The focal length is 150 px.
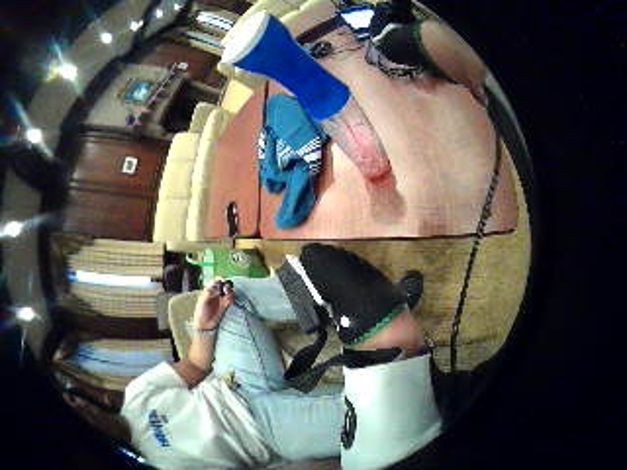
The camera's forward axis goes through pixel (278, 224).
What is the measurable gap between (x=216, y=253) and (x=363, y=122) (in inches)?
34.75

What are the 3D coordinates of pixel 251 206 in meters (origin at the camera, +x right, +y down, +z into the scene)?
(-0.088, -0.061, 0.501)

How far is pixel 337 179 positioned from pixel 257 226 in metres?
0.282

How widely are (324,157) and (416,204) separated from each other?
198 mm

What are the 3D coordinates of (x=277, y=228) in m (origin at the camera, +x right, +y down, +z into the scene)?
(-0.002, 0.008, 0.390)

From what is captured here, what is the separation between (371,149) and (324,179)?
5.79 inches

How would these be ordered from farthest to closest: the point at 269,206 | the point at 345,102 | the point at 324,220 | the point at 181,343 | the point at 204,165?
the point at 204,165, the point at 181,343, the point at 269,206, the point at 324,220, the point at 345,102

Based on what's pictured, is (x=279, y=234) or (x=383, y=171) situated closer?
(x=383, y=171)

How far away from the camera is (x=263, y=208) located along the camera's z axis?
449mm

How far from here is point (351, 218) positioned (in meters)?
0.242

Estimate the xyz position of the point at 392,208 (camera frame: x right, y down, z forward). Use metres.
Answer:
(0.168, -0.024, 0.190)

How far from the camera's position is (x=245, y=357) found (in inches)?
12.22

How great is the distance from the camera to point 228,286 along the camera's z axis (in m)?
0.393

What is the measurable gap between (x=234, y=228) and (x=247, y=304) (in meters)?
0.283

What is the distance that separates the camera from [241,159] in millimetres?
609

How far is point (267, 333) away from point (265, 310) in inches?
2.94

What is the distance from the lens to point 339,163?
266 millimetres

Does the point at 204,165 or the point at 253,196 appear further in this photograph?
the point at 204,165

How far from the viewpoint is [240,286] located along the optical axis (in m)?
0.468

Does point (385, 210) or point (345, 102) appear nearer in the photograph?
point (345, 102)

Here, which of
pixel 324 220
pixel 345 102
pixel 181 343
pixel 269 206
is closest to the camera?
pixel 345 102

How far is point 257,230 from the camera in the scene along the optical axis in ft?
1.550

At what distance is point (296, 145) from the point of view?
29.6 centimetres
